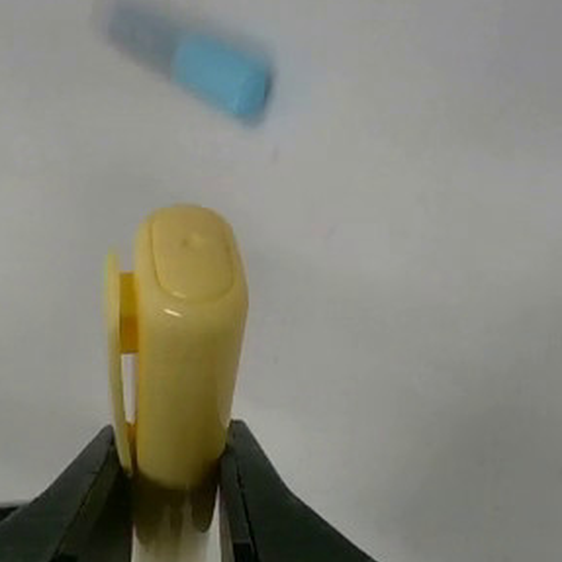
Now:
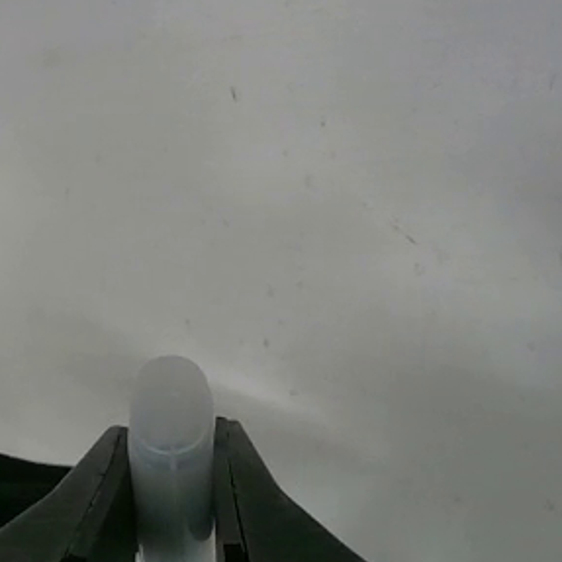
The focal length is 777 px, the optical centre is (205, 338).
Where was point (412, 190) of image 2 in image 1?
[405, 260]
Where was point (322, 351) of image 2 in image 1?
[317, 379]
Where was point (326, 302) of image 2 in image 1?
[325, 340]
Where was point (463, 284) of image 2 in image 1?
[437, 336]
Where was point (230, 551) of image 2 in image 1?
on the gripper
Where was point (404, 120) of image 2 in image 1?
[404, 206]
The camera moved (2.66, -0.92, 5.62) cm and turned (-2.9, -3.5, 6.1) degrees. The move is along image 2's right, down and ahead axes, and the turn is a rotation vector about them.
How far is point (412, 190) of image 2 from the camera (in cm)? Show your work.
Match in image 1: (405, 260)
Lens distortion: small
Without the rotation = (405, 260) rotated by (2.9, 3.5, -6.1) degrees = (446, 194)
Parallax in x = 446 - 412 = 34 px
Pixels from centre = 446 - 205 = 241 px
Depth = (focal length * move right - pixels from centre * move ahead) / parallax = (777 * 2.66 - 241 * 5.62) / 34 = (2066.82 - 1354.42) / 34 = 712.4 / 34 = 21.0 cm
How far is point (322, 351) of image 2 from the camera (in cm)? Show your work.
Match in image 1: (317, 379)
Lens distortion: small
Without the rotation = (317, 379) rotated by (2.9, 3.5, -6.1) degrees = (367, 325)
Parallax in x = 367 - 322 = 45 px
Pixels from centre = 367 - 205 = 162 px
Depth = (focal length * move right - pixels from centre * move ahead) / parallax = (777 * 2.66 - 162 * 5.62) / 45 = (2066.82 - 910.44) / 45 = 1156.38 / 45 = 25.7 cm
